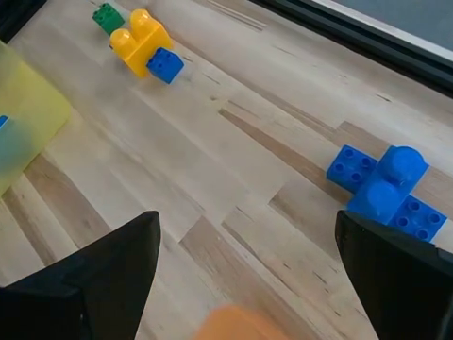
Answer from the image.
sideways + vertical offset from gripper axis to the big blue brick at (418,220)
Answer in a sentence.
It's 14.6 cm right and 6.6 cm down in the gripper's frame.
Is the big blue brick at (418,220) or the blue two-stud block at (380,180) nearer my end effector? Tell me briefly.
The closer one is the blue two-stud block.
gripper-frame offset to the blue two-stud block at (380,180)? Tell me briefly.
Move 10.9 cm right, 3.2 cm down and 11.7 cm forward.
